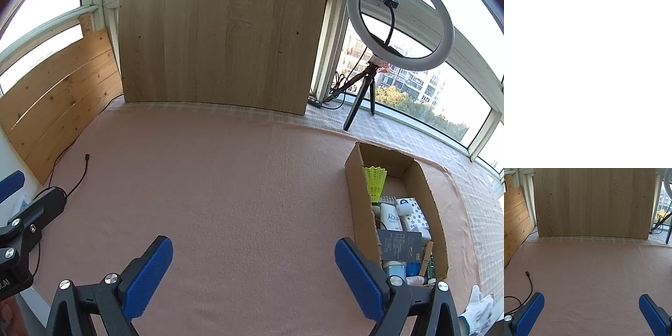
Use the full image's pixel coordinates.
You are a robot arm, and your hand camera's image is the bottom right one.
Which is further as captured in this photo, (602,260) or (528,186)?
(528,186)

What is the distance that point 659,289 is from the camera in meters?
0.332

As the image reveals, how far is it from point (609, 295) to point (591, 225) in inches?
14.14

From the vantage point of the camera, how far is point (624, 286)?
35.3cm

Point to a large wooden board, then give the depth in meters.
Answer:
(594, 194), 0.492 meters

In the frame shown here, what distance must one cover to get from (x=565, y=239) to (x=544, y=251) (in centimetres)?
12.5

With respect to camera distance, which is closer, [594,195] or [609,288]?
[609,288]

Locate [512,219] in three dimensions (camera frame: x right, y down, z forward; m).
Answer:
(-0.386, -0.172, 0.479)

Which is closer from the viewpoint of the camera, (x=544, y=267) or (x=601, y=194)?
(x=544, y=267)

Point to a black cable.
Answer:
(529, 282)

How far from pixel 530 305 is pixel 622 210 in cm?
54.6

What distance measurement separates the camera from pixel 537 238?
603mm

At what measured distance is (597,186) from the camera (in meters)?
0.472

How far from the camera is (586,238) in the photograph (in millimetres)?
578

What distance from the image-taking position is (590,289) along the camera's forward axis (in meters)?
0.353

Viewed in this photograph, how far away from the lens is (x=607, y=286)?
358 millimetres

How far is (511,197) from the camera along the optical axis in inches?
17.64

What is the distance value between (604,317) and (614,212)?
45.4cm

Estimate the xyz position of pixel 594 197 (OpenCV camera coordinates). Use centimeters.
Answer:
(2.8, -25.7, 49.9)
